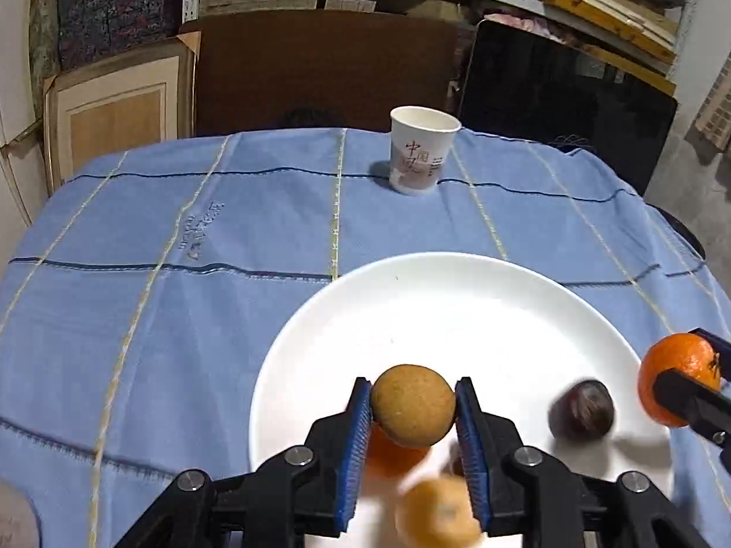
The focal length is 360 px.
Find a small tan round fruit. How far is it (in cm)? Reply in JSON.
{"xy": [413, 405], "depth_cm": 10.6}
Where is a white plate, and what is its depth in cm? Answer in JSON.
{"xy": [476, 313], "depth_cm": 25.9}
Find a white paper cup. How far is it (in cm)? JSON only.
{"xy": [421, 156], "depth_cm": 34.1}
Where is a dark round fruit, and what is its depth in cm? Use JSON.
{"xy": [582, 409], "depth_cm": 19.9}
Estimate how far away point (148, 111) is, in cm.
77.3
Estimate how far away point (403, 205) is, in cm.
36.6
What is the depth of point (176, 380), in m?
0.190
